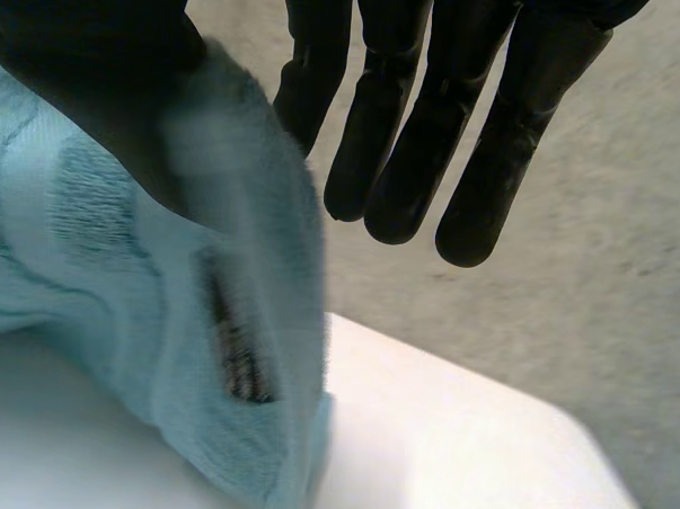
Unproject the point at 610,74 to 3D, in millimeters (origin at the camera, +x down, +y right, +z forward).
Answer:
(-216, 324, 535)

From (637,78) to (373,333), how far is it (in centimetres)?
45.5

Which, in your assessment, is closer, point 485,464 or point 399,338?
point 485,464

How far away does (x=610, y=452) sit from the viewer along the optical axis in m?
0.612

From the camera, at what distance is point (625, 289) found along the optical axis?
1.884 ft

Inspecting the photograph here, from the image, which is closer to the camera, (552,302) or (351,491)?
(351,491)

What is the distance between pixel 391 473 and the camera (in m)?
0.406

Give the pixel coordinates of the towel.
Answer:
(108, 269)

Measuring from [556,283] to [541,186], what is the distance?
0.129 m

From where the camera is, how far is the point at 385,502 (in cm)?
37.4

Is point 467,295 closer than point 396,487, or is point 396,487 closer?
point 396,487

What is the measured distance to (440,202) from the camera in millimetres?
597

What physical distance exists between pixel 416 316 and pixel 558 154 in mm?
279

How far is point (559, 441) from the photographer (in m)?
0.520

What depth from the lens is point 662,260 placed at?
0.560 m

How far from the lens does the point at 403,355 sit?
0.602m

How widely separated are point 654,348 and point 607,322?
6.7cm

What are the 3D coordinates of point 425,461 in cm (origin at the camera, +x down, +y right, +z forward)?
(20.2, 8.3, 43.3)
